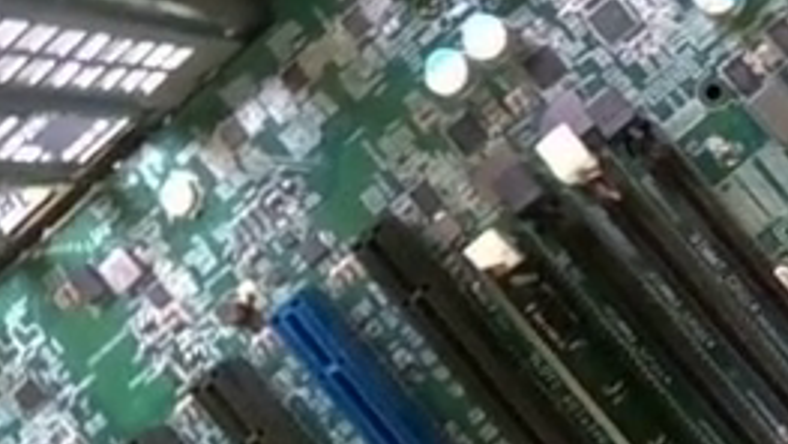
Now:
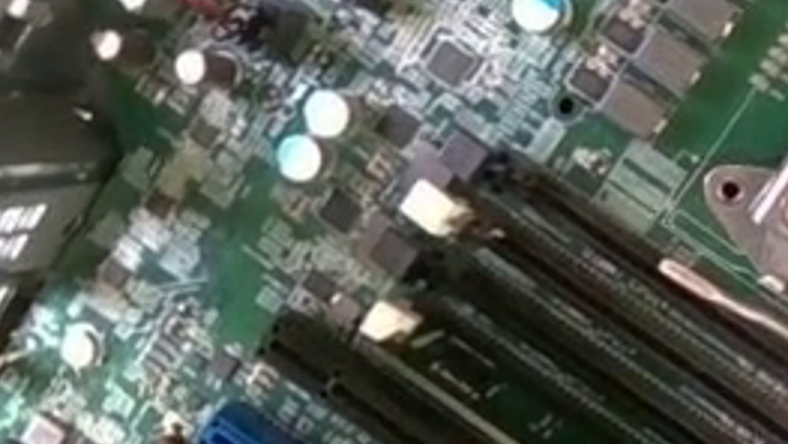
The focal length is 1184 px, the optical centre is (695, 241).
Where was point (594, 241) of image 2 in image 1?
[706, 228]
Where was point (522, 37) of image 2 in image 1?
[689, 14]
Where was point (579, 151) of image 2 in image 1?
[714, 139]
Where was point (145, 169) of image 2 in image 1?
[290, 42]
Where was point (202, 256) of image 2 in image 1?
[321, 140]
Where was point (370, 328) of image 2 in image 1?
[474, 253]
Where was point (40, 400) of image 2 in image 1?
[126, 235]
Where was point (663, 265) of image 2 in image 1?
[774, 269]
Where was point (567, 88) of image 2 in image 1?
[719, 75]
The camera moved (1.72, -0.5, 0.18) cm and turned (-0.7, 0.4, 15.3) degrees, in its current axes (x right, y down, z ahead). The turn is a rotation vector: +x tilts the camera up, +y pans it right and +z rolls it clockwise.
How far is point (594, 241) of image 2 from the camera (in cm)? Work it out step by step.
In image 1: (706, 228)
Lens distortion: small
Corrected for the turn = (706, 228) rotated by (0.7, -0.4, -15.3) degrees = (692, 212)
Parallax in x = 692 - 594 = 98 px
Pixels from centre = 692 - 695 = -3 px
Depth = (focal length * move right - pixels from centre * move ahead) / parallax = (1184 * 1.72 - (-3) * 0.18) / 98 = (2036.48 - (-0.54)) / 98 = 2037.02 / 98 = 20.8 cm
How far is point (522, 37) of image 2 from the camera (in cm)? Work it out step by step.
In image 1: (689, 14)
Lens distortion: small
Corrected for the turn = (689, 14) rotated by (0.7, -0.4, -15.3) degrees = (619, 10)
Parallax in x = 619 - 522 = 97 px
Pixels from centre = 619 - 695 = -76 px
Depth = (focal length * move right - pixels from centre * move ahead) / parallax = (1184 * 1.72 - (-76) * 0.18) / 97 = (2036.48 - (-13.68)) / 97 = 2050.16 / 97 = 21.1 cm
